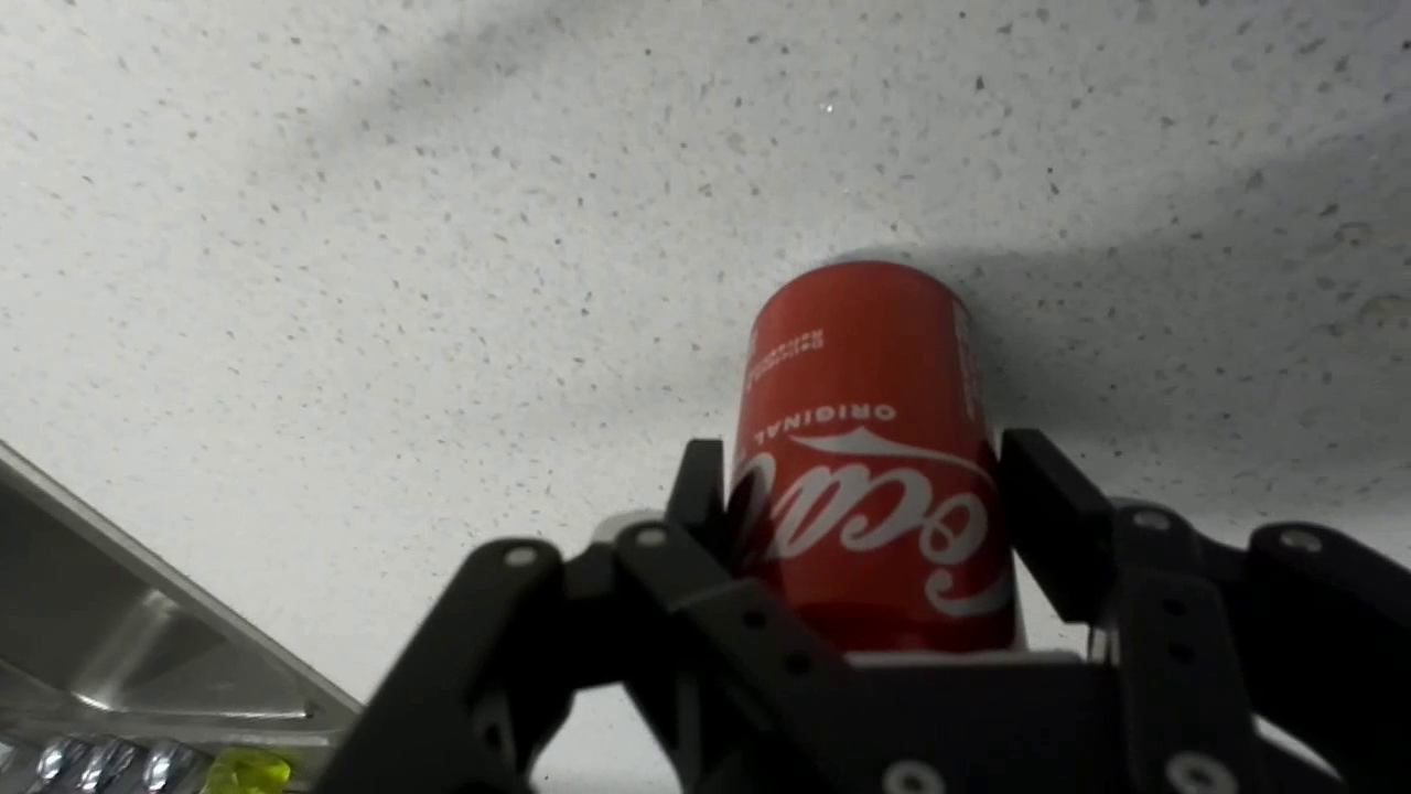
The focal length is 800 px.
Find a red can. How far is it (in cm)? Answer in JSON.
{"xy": [865, 364], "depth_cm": 16.0}
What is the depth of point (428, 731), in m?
0.085
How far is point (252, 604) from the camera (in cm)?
44.5
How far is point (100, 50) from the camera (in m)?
0.208
